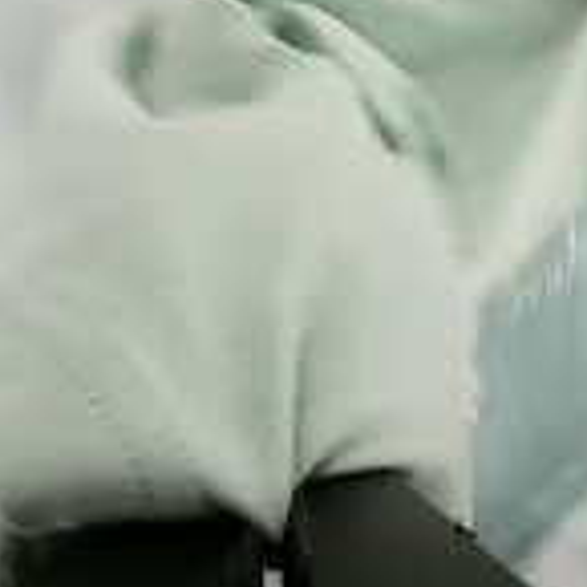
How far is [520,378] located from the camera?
60.6 cm

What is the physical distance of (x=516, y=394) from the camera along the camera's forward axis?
0.601m

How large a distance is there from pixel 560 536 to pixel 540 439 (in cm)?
6.0

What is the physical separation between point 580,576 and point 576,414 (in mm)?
100

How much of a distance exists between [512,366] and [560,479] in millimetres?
78

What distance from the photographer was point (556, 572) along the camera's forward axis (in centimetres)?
59.1

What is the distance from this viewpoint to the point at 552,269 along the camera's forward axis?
641 millimetres

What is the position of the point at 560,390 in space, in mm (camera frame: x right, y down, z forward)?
(171, 62, 624)

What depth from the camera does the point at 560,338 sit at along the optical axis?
63.4 cm

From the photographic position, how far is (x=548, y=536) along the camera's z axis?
1.950 ft

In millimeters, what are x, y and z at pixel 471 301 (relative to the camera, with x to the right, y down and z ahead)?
(108, 5, 593)

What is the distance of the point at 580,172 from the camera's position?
0.673 meters

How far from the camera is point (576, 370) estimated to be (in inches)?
25.04

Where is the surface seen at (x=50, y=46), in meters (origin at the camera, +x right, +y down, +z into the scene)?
(-0.113, -0.115, 0.451)

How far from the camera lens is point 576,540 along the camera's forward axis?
60.7 centimetres
